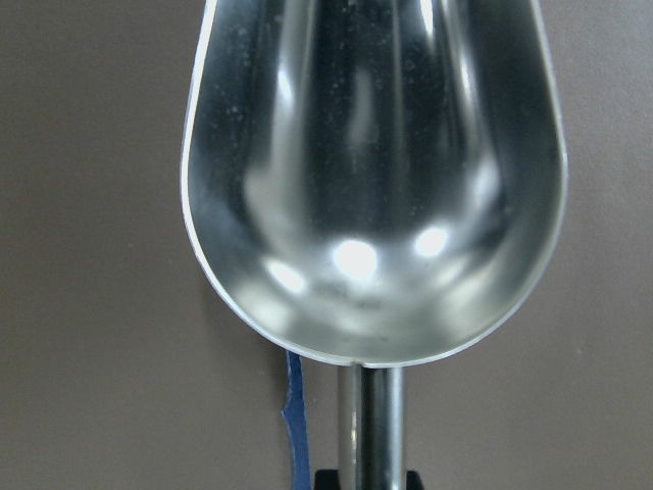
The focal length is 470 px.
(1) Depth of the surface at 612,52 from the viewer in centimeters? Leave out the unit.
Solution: 18.1
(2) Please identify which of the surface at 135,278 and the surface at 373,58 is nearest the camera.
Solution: surface at 373,58
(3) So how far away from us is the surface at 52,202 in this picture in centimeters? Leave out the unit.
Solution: 17.2
